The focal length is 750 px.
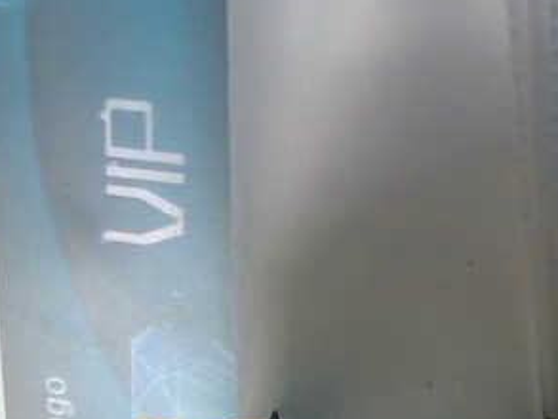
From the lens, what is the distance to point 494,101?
81mm

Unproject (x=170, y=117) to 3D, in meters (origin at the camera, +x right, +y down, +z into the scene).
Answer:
(-0.014, -0.012, 0.104)

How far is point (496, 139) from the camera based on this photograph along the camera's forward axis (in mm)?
82

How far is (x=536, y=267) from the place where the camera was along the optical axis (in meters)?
0.09

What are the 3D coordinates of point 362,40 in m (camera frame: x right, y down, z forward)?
(0.009, -0.019, 0.083)

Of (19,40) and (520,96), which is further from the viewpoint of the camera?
(19,40)

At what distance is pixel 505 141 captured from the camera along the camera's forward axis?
0.08 metres

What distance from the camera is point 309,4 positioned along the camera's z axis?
8.5 centimetres

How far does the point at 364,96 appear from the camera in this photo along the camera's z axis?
85 mm

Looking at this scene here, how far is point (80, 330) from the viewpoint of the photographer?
0.387 feet

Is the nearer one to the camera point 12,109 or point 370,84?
point 370,84

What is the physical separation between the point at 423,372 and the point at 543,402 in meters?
0.01

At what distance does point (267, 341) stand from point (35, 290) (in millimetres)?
40

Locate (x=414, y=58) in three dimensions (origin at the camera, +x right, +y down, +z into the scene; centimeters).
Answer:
(1.5, -1.7, 8.2)

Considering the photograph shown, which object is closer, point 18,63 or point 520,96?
point 520,96

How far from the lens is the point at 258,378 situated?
10.1cm

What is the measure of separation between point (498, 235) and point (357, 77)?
2.5 cm

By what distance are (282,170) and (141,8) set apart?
29mm

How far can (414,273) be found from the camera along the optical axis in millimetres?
89
